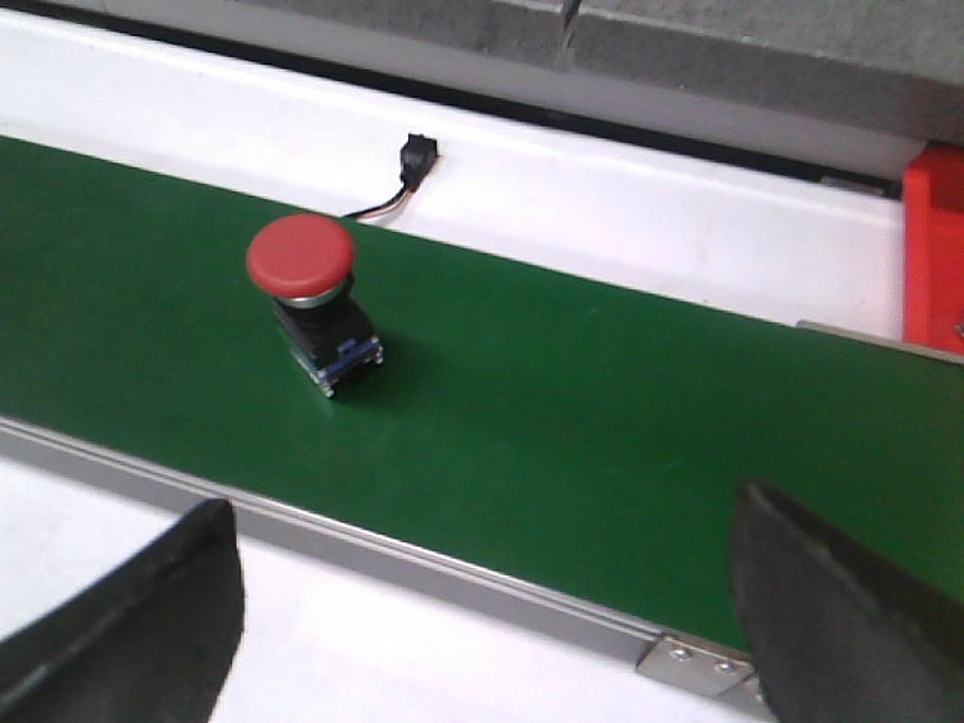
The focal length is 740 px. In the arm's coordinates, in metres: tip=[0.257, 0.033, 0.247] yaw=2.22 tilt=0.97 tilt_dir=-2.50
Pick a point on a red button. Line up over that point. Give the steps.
Red button: at (298, 256)
Where the gripper would land: below the picture
Offset right in the picture ≈ -0.063 m
Offset up in the picture ≈ 0.128 m
Picture right, in the arm's axes = (cos(yaw), sin(yaw)) = (cos(2.22), sin(2.22)) = (-0.605, 0.797)
Picture up, in the arm's axes = (-sin(yaw), cos(yaw)) = (-0.797, -0.605)
Move = offset right × picture right + offset up × picture up = -0.063 × (-0.605, 0.797) + 0.128 × (-0.797, -0.605) = (-0.064, -0.128) m
New position = tip + move = (0.257, 0.033) + (-0.064, -0.128) = (0.193, -0.095) m
Length of the move = √((-0.064)² + (-0.128)²) = 0.143 m
Lined up before the move (within 0.02 m)? 0.143 ≥ 0.02, so no
